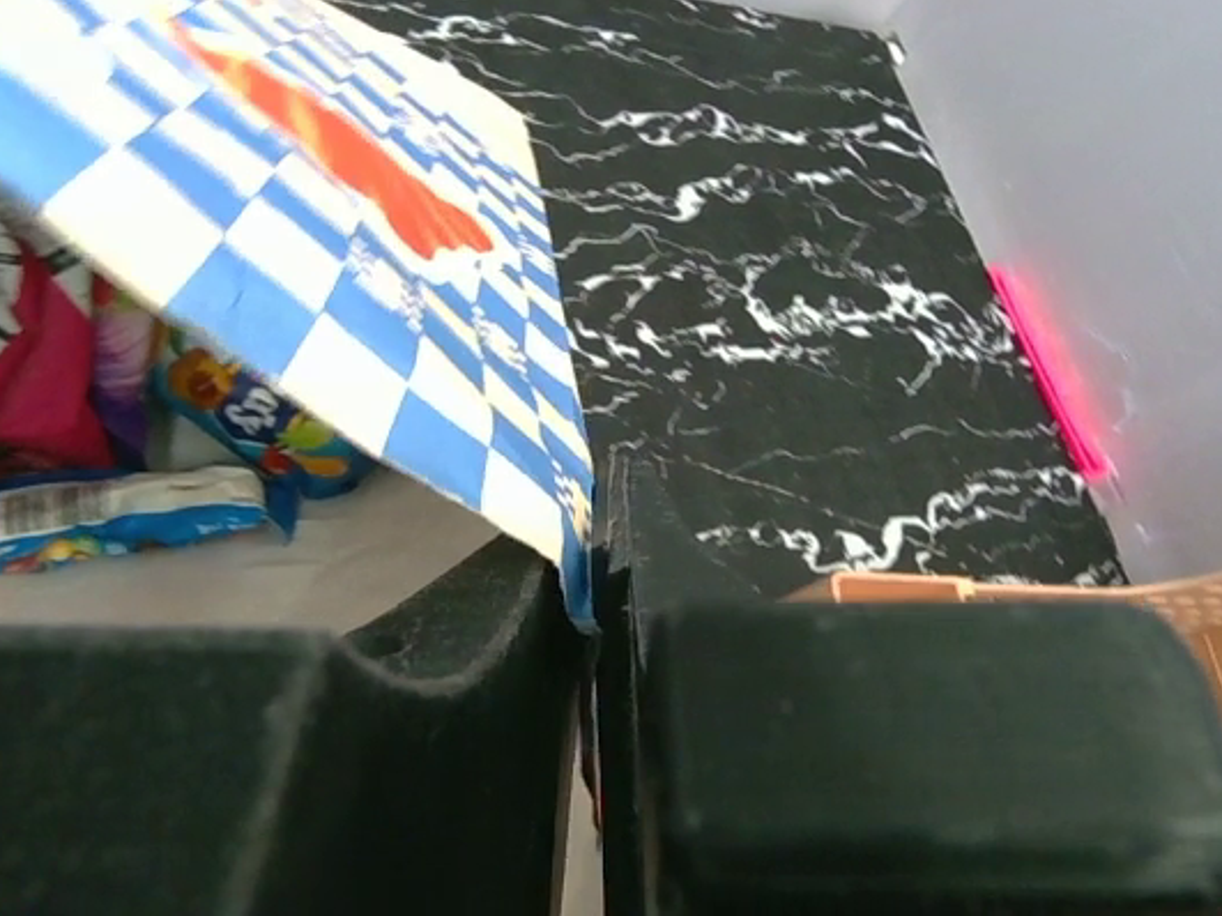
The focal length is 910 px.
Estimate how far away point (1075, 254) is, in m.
0.59
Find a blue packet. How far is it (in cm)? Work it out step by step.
Location: (35, 523)
Opposite edges: (96, 472), (107, 554)
Apparent size = sqrt((107 - 96)**2 + (554 - 472)**2) = 83 px
Physical size ~ 2.6 cm
Distance from the camera = focal length * physical size / apparent size = 910 * 2.6 / 83 = 28.5 cm
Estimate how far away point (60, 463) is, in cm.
28.9
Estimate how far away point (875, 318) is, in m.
0.55
